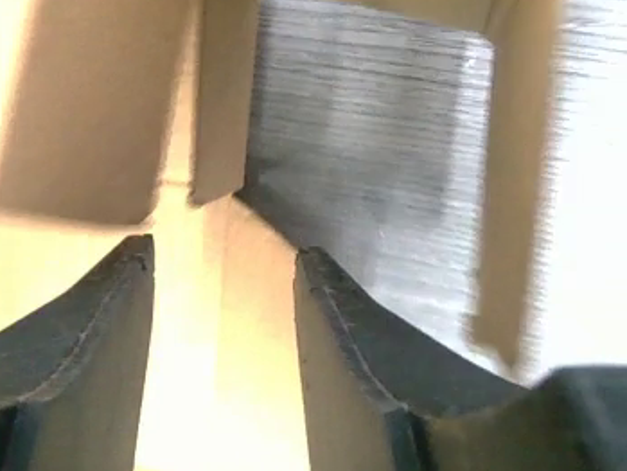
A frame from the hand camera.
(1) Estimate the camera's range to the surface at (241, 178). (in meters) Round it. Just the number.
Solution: 0.21
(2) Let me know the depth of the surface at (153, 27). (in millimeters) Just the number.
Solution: 119
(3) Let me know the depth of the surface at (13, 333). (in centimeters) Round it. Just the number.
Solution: 9
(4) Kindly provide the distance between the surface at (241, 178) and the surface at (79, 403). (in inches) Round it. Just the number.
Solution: 5
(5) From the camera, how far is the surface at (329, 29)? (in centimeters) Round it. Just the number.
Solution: 20
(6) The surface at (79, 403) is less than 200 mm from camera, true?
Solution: Yes
